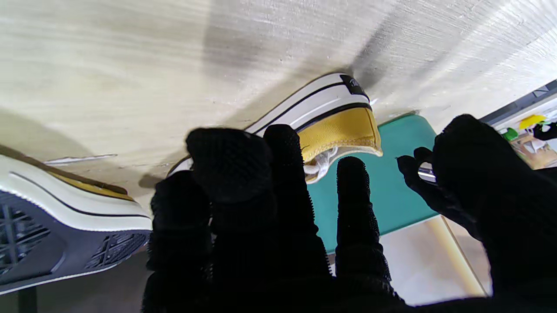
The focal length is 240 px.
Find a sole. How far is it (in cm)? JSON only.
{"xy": [333, 94], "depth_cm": 17.6}
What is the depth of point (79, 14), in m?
0.086
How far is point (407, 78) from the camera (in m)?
0.248
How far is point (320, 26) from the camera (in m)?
0.136
